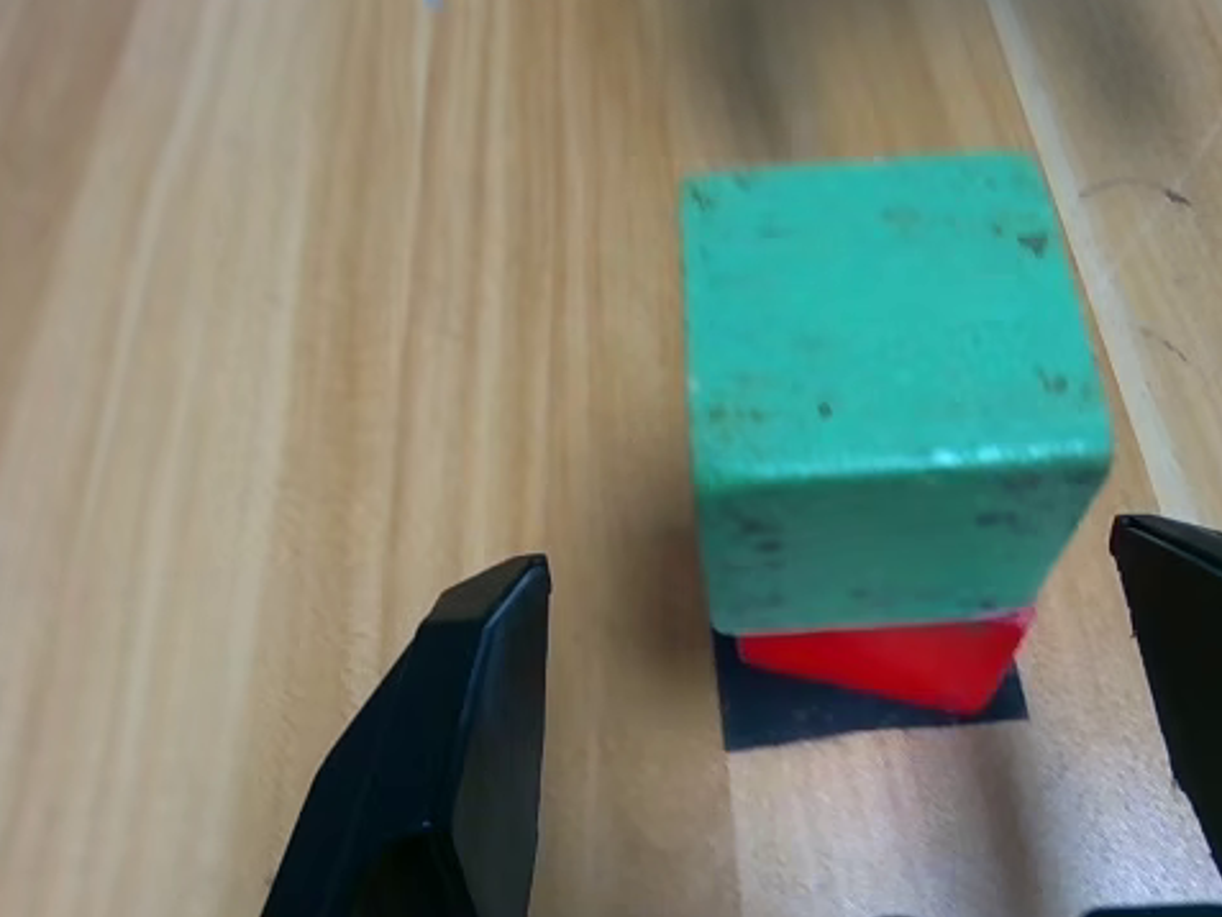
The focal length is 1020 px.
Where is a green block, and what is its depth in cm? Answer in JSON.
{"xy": [890, 382], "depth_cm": 10.3}
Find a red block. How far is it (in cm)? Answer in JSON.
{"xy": [887, 659], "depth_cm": 15.0}
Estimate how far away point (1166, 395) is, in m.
0.19
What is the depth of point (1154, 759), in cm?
15.9
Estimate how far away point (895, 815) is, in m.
0.16
